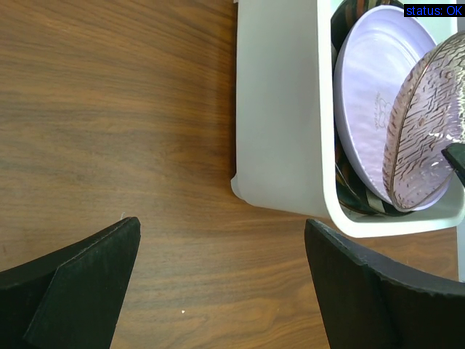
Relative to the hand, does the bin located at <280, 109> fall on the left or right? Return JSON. {"estimate": "right"}
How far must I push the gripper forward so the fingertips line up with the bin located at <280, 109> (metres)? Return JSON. {"estimate_m": 0.137}
